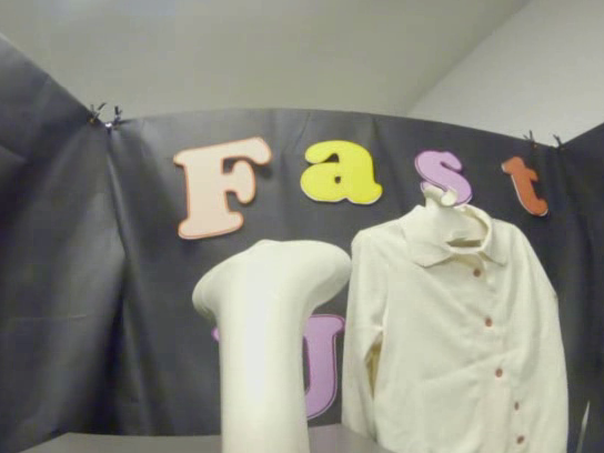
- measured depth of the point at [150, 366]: 71.4 cm
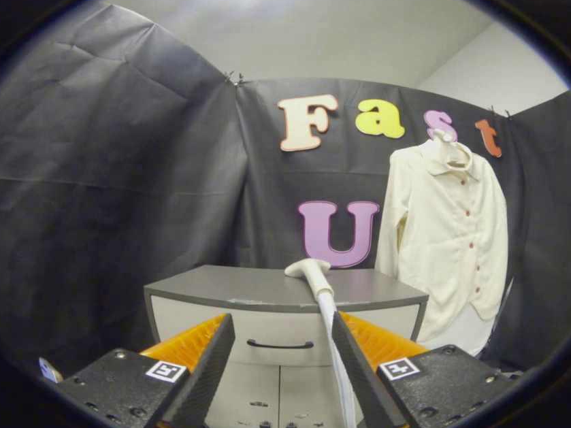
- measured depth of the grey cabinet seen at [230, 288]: 39.1 cm
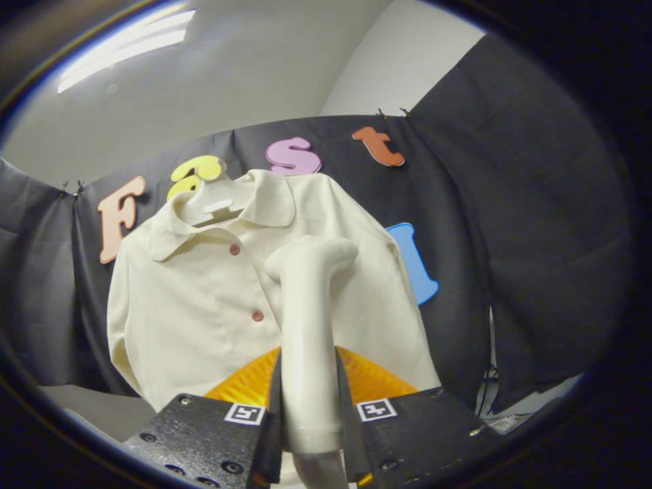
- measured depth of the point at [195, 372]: 18.8 cm
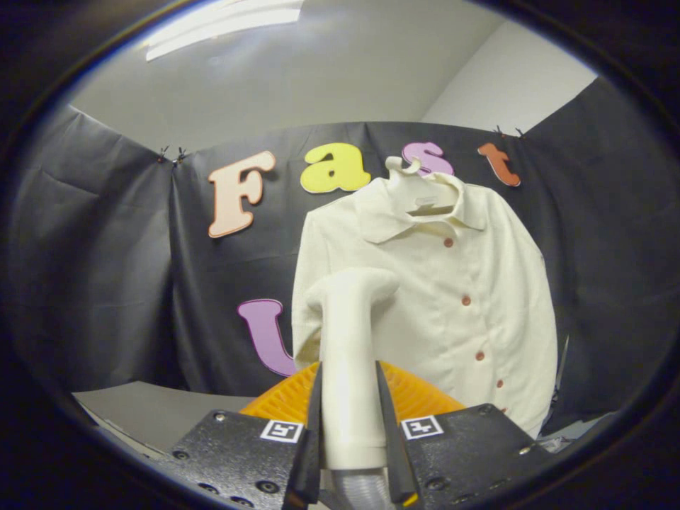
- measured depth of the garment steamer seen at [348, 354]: 12.1 cm
